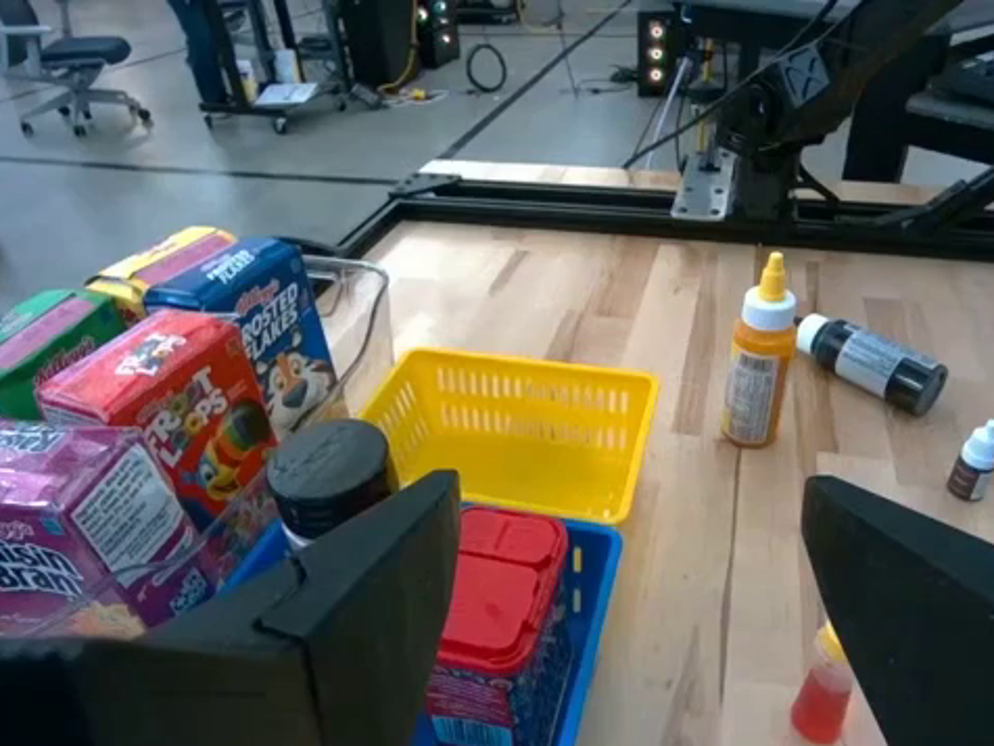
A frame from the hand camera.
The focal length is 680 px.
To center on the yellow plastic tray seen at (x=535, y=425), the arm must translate left.
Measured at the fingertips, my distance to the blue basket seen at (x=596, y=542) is 7 inches.
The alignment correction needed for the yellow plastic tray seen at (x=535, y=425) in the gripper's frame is 1 inch left and 4 inches down.
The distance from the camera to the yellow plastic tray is 16 inches.
